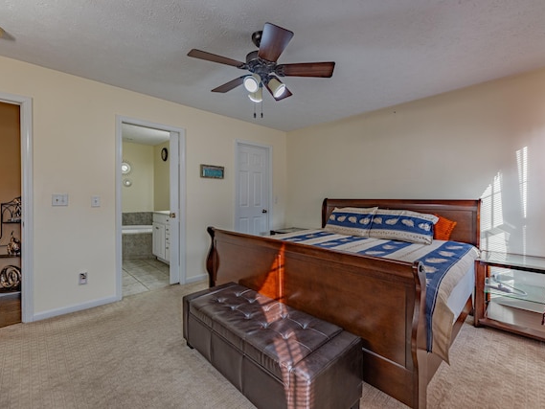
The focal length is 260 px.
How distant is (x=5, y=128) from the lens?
3275 mm

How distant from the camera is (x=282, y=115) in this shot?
4031mm

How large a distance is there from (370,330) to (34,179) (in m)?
3.27

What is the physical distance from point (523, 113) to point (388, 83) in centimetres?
137

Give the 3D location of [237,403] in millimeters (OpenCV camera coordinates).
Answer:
(-216, 1211, 1586)

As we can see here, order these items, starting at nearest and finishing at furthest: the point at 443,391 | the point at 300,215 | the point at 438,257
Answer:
the point at 443,391 → the point at 438,257 → the point at 300,215

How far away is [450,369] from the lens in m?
1.89

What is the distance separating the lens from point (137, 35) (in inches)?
81.6

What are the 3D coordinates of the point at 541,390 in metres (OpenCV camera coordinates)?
(1.73, 1.19, 1.67)

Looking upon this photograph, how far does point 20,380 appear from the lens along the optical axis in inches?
69.0

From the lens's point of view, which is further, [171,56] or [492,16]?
[171,56]

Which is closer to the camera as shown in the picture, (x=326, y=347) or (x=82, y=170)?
(x=326, y=347)

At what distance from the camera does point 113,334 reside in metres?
2.34

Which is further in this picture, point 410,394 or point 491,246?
point 491,246

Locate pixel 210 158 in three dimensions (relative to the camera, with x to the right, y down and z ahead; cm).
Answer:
(-95, -70, 400)

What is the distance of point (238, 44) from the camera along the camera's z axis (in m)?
2.18

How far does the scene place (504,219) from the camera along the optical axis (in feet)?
9.18

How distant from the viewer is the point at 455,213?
10.1 feet

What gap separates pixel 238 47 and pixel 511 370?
10.7 ft

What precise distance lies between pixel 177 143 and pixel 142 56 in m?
1.39

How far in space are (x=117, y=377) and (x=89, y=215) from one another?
6.00 ft

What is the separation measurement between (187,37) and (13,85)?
71.9 inches

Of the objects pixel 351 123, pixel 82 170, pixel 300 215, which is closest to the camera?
pixel 82 170
